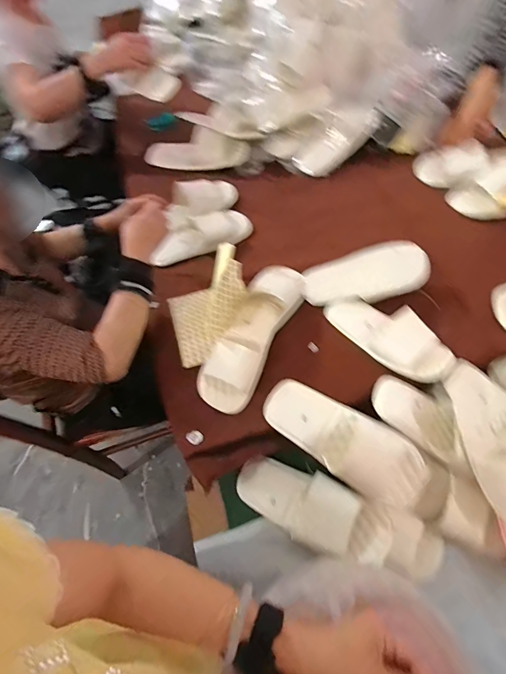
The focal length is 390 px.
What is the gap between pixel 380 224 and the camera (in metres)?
0.985

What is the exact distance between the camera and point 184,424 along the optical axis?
702 mm

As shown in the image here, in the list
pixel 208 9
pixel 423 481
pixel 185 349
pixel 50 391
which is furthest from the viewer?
pixel 208 9

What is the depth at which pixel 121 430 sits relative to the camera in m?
1.065

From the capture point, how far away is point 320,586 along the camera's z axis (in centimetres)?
44.7

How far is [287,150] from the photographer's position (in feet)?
3.240

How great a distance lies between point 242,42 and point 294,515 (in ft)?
4.605

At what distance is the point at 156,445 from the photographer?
143.2cm

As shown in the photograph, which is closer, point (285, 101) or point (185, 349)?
point (185, 349)

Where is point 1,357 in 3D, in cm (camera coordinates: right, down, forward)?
(-44.1, 3.6, 67.9)

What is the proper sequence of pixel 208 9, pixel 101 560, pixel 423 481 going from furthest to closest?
pixel 208 9
pixel 423 481
pixel 101 560

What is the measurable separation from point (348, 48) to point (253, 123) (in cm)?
28.7

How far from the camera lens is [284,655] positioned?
352mm

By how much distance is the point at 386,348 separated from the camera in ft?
2.301

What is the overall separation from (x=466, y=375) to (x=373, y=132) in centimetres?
65.2

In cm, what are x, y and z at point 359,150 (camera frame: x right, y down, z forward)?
(27.3, -47.7, 99.2)

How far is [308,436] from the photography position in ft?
2.137

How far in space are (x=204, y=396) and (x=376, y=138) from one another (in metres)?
0.779

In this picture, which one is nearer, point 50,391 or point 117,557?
point 117,557

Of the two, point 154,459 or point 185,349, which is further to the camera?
point 154,459

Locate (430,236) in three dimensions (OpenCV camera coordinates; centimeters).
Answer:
(44.5, -25.2, 96.9)

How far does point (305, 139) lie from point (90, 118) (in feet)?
2.700
